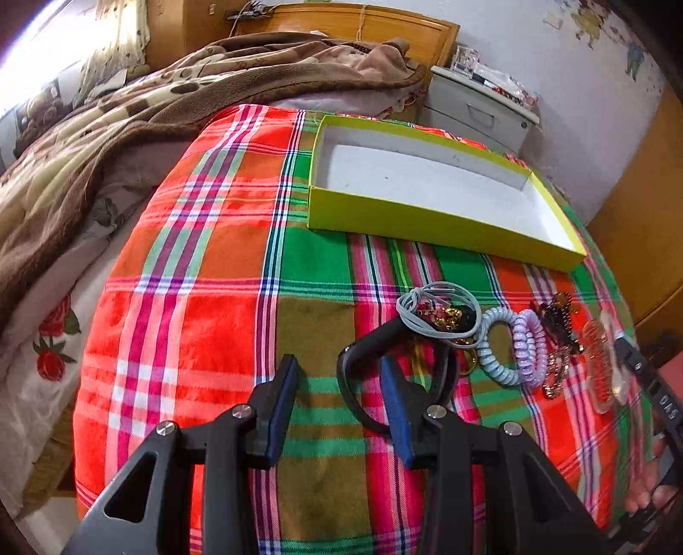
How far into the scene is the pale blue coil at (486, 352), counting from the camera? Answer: Roughly 5.3 inches.
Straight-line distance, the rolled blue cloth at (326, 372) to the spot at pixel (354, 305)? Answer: No rolled blue cloth in view, so I can't say.
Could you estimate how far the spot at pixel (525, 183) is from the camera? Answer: I'd estimate 10.4 inches.
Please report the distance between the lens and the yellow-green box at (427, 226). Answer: The yellow-green box at (427, 226) sits about 6.6 inches away.
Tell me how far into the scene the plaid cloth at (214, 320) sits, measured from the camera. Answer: I'd estimate 5.0 inches.
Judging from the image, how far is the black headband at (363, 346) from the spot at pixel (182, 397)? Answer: About 3.7 inches apart.
